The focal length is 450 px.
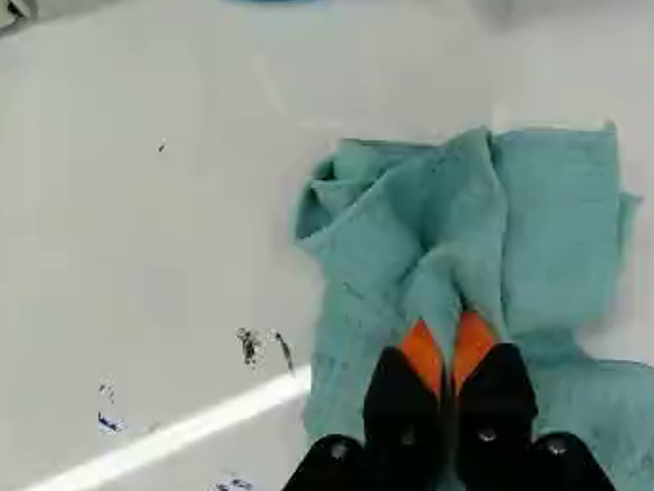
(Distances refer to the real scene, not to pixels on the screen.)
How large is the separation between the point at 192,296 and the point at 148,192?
6.9cm

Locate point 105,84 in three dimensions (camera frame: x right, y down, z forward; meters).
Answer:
(-0.130, -0.098, 0.323)

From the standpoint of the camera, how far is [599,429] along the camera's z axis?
163mm

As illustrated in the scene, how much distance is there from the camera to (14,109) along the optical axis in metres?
0.329

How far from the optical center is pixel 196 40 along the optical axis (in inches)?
12.64

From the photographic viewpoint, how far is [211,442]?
22.9 centimetres

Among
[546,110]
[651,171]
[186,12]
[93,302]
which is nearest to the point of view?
[651,171]

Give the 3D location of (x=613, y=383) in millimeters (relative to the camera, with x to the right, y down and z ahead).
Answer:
(117, 58, 166)

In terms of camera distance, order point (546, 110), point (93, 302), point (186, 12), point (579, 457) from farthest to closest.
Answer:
point (186, 12) > point (93, 302) > point (546, 110) > point (579, 457)

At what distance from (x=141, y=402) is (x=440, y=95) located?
22.6 cm

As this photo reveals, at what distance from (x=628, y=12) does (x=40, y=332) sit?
0.384 m

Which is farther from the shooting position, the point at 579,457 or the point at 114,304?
the point at 114,304

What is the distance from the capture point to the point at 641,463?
15.9cm

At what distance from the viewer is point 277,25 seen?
1.027 ft

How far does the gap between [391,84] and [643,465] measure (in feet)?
0.790

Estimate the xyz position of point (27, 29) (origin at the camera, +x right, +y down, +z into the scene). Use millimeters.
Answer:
(-189, -141, 355)

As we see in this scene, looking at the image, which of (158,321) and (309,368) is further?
(158,321)

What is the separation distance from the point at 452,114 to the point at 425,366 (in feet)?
0.575

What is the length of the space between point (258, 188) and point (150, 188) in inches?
2.37

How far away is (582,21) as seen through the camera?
0.262 m

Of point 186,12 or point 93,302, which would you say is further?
point 186,12

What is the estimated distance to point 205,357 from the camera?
244 mm

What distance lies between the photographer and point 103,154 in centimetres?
30.3
